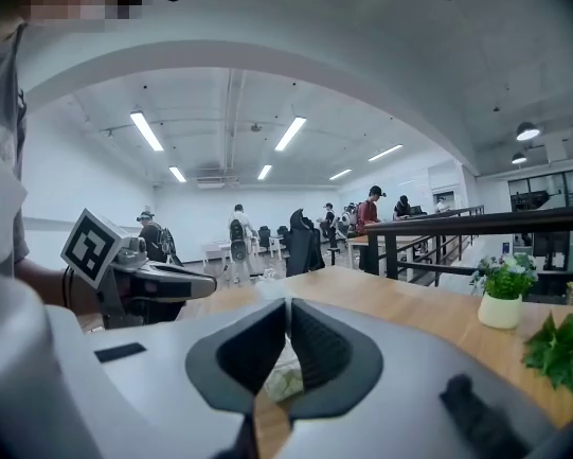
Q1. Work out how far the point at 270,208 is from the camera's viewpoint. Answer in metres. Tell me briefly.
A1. Its depth is about 5.82 meters.

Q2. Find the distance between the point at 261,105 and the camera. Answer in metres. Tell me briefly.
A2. 2.80 meters, roughly.

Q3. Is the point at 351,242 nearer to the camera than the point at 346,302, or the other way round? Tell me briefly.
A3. The point at 346,302, I think.

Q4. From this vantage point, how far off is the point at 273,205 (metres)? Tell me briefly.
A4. Maybe 5.84 meters.

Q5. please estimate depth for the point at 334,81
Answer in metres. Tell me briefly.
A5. Roughly 0.94 meters from the viewpoint.

